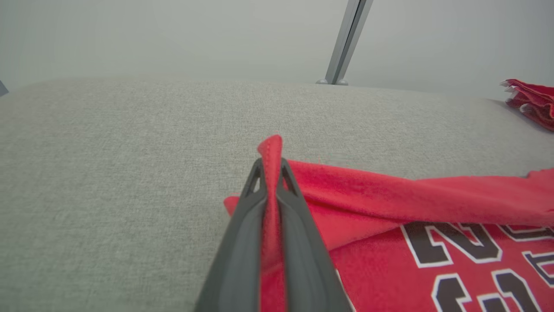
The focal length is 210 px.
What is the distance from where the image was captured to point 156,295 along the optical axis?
0.117 meters

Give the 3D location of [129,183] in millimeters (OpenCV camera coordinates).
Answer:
(-118, 27, 168)

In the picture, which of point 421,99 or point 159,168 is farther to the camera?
point 421,99

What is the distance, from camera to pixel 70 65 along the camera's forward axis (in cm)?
56.5

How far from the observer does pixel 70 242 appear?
0.430 feet

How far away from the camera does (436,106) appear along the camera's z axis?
32.4cm

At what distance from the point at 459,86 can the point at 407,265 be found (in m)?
0.859

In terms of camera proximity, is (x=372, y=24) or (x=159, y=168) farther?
(x=372, y=24)

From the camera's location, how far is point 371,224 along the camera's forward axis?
0.153 meters

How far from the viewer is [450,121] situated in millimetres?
293

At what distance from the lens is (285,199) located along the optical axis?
0.079m

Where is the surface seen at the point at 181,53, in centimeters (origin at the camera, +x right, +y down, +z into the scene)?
(-25.5, -25.8, 56.9)

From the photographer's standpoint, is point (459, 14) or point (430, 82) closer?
point (459, 14)

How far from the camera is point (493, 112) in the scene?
1.101 feet

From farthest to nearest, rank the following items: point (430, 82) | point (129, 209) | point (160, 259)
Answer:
1. point (430, 82)
2. point (129, 209)
3. point (160, 259)

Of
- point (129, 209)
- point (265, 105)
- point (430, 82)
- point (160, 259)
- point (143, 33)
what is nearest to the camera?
point (160, 259)

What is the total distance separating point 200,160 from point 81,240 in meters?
0.096

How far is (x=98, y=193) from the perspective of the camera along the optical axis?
0.158 m

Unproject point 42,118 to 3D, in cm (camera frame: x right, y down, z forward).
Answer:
(-25.6, -3.3, 22.0)

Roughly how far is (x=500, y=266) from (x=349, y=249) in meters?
0.114

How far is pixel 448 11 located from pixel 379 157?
61.9cm

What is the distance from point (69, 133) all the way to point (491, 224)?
39.5 centimetres

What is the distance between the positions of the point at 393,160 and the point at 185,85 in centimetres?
28.4
